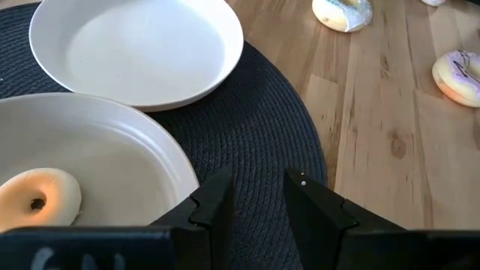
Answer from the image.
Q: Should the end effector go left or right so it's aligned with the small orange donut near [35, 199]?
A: left
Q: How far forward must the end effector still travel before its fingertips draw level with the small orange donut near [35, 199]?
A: approximately 32 millimeters
